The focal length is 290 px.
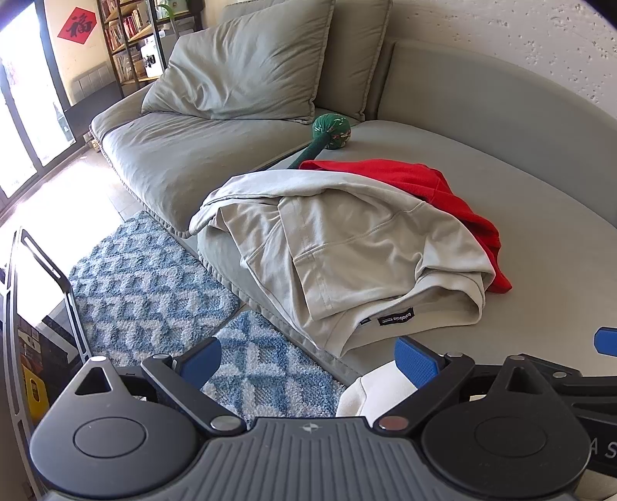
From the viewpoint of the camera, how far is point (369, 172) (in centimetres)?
36.0

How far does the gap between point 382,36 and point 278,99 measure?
14.70 inches

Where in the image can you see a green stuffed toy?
(332, 131)

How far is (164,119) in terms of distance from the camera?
85.1 centimetres

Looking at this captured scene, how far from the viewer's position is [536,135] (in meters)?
0.484

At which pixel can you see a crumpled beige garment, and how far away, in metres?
(347, 247), 0.301 metres

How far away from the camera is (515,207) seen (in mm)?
427

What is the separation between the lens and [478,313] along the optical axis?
26.3 cm

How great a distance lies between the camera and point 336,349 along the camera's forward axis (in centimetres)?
30.4

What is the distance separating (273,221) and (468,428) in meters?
0.302

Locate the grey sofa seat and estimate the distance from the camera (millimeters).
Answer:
(540,270), 320 millimeters

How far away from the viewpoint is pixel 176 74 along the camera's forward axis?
0.885m

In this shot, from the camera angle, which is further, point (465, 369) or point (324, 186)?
point (324, 186)

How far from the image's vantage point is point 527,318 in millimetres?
261

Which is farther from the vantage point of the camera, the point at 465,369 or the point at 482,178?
the point at 482,178

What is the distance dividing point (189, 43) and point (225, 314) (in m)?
1.138

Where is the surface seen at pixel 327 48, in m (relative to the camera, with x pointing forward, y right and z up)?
(0.645, 0.044, 0.644)

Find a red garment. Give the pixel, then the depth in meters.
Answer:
[436,189], 0.316 meters

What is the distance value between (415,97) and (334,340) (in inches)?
28.44

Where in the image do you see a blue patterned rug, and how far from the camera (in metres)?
(154, 289), 0.825 metres

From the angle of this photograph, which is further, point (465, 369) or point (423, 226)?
point (423, 226)

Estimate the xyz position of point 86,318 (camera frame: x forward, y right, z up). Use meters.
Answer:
(0.760, -0.790, -0.166)
